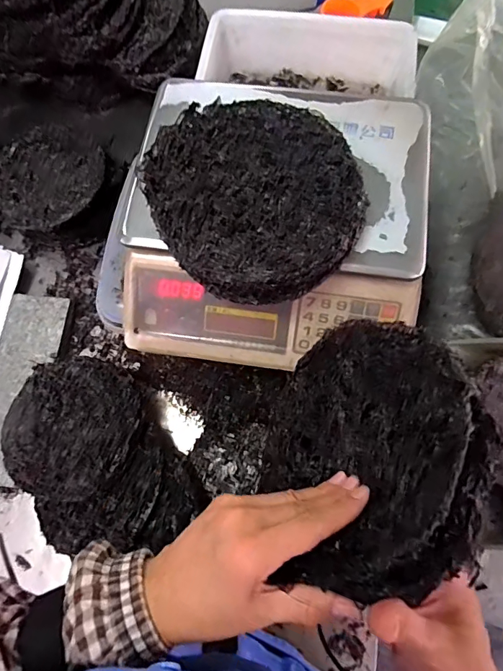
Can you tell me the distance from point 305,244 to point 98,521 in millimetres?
467

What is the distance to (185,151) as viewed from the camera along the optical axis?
1.436 feet

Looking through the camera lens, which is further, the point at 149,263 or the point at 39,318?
the point at 39,318

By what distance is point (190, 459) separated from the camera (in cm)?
61.3

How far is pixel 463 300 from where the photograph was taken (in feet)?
1.822

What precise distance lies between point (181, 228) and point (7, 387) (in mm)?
438

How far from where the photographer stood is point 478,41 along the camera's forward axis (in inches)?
25.47

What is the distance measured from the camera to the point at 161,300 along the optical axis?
500 mm

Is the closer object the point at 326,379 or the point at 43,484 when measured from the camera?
the point at 326,379

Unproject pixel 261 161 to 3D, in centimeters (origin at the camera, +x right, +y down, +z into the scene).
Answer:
(1.0, -17.3, 43.2)

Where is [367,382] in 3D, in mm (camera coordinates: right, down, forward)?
(87, 35, 325)

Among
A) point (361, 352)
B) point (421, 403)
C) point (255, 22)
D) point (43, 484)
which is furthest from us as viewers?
point (255, 22)

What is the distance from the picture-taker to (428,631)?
24.2 centimetres

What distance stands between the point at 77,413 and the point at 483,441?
0.550m

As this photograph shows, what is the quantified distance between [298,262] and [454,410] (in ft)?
0.628

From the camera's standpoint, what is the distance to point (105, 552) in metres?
0.290

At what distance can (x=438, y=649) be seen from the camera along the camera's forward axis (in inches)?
9.42

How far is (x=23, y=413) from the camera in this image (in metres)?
0.645

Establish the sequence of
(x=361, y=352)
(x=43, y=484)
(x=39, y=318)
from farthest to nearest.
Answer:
(x=39, y=318), (x=43, y=484), (x=361, y=352)

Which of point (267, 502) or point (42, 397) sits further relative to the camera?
point (42, 397)

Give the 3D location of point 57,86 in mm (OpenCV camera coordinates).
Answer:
(-368, -472, 821)

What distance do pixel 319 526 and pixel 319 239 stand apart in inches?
9.75

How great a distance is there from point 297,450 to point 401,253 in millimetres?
229
